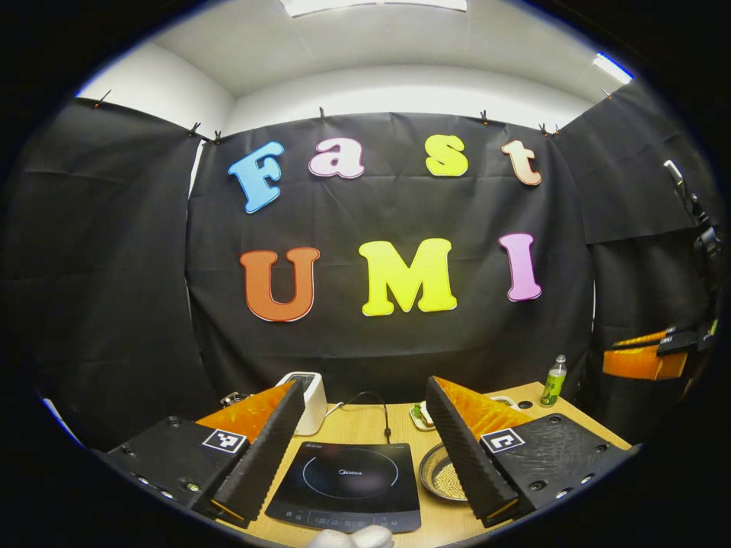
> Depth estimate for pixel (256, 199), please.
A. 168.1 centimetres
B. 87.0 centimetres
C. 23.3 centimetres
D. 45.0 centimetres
B
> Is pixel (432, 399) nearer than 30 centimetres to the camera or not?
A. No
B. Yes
B
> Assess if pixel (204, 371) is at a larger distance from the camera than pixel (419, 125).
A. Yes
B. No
B
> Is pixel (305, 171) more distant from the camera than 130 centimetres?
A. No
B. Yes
A
